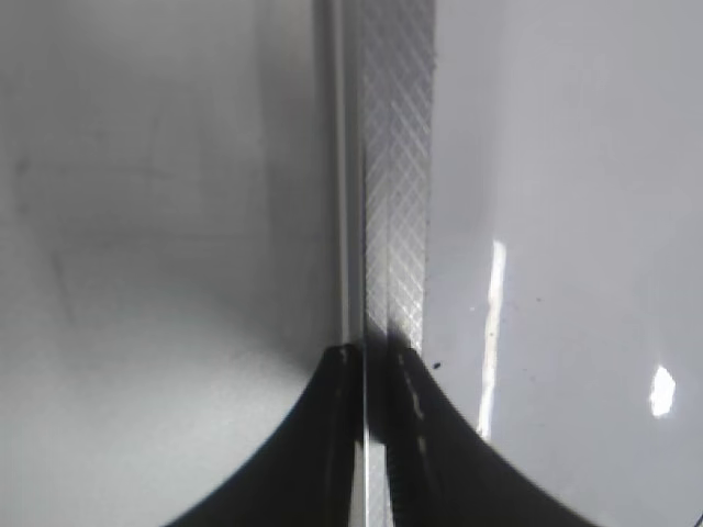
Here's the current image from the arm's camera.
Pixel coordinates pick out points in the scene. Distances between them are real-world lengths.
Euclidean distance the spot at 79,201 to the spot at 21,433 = 2 in
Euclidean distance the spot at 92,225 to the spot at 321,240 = 2 in
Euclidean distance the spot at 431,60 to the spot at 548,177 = 2 in
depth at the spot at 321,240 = 5 in
